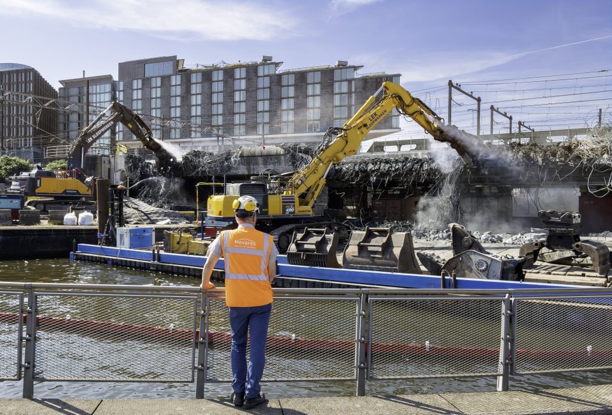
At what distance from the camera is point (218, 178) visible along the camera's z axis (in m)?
38.7

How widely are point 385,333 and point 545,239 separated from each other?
8.52 meters

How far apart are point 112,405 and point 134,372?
1.13 metres

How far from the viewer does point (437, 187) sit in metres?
28.1

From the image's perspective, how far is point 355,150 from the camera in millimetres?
20859

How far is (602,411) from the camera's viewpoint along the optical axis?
13.4ft

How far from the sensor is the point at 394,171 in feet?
96.3

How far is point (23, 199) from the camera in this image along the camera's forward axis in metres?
27.1

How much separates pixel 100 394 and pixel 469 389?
15.1 feet

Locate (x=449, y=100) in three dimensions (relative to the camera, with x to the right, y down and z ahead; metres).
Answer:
(7.81, -5.84, 27.94)

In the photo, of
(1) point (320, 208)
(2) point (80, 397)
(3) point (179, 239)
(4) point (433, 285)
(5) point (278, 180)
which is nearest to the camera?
(2) point (80, 397)

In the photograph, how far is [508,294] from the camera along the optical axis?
4.79m

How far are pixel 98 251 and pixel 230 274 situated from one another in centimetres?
1643

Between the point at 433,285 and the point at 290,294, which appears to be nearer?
the point at 290,294

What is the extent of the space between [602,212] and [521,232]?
4375 millimetres

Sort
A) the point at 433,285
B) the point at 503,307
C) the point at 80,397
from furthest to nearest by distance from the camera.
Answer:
the point at 433,285, the point at 80,397, the point at 503,307

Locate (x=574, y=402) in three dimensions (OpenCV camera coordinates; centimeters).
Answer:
(222, 161, 423)

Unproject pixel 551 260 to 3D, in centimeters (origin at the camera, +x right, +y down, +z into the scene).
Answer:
(588, 128, 1227)

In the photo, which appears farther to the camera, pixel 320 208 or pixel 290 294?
pixel 320 208

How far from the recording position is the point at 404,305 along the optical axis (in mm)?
5176

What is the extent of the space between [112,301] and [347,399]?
2359mm

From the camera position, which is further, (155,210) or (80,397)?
(155,210)

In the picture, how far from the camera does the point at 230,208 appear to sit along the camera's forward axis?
1811 centimetres
